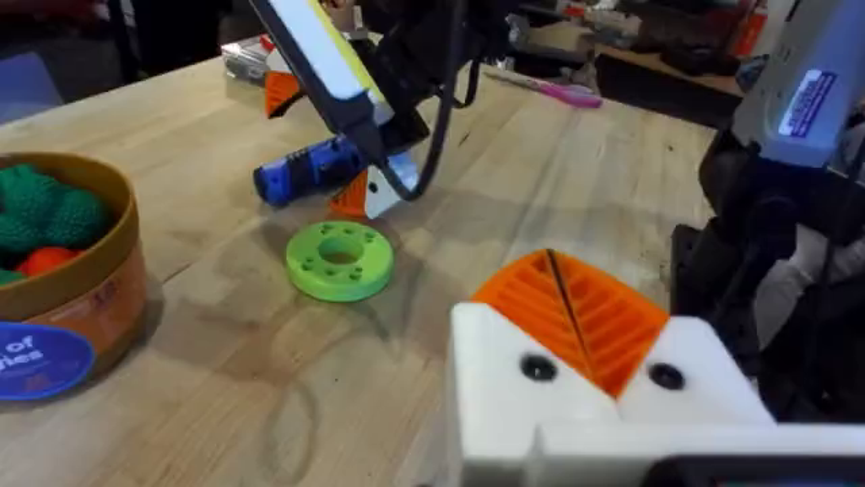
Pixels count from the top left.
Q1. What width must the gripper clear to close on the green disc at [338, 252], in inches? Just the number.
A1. 3.3

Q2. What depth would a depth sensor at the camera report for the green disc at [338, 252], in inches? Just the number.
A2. 17.0

